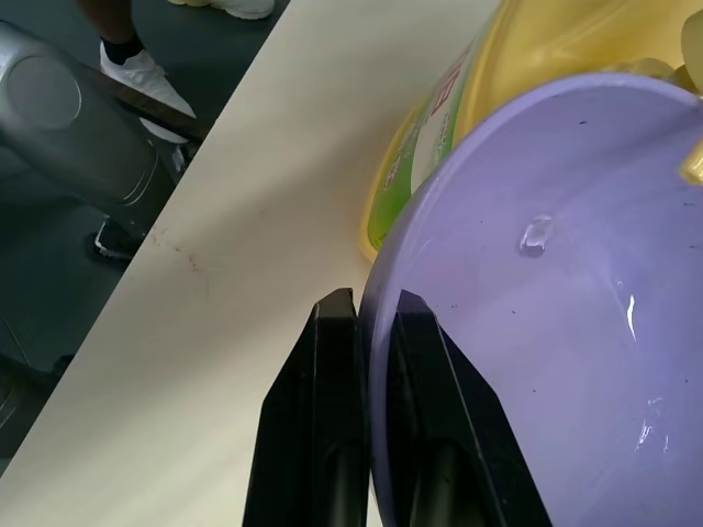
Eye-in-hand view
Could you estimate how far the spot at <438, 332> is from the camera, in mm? 73
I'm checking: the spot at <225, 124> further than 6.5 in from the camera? yes
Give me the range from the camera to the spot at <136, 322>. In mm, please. 252
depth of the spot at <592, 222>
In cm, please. 13.1
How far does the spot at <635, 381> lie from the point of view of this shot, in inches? 5.5
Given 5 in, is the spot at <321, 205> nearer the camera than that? no
